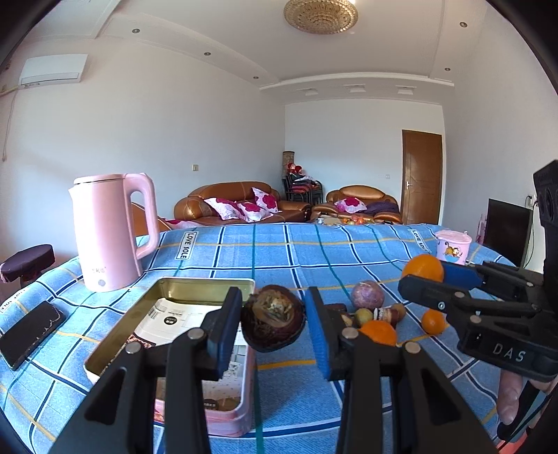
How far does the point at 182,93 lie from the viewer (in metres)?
2.180

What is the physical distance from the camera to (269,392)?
0.532 feet

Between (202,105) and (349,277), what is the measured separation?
313.7cm

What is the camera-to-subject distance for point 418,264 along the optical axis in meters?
0.135

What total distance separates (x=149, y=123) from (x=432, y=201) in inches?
191.28

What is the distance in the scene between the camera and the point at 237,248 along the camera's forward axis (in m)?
0.467

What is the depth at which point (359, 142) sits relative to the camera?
3.760 meters

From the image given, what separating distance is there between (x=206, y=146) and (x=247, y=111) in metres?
1.235

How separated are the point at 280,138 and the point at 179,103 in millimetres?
2587

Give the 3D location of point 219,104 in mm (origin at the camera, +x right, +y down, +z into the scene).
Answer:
(-826, -2095, 2771)

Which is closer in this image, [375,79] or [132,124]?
[132,124]

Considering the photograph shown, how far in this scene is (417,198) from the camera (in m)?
3.456

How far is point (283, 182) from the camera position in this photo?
14.090 ft

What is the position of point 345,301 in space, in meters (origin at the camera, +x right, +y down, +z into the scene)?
(0.113, 0.098, 0.311)

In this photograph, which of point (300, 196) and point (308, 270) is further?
point (300, 196)

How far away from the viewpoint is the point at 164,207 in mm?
2352

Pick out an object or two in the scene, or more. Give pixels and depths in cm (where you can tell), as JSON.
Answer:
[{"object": "open pink tin", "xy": [167, 300], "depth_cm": 29.5}, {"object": "purple fruit", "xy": [367, 295], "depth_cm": 26.0}, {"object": "pink kettle", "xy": [108, 234], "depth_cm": 30.3}, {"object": "black phone", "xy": [31, 332]}]

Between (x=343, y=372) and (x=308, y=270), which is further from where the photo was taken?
(x=308, y=270)
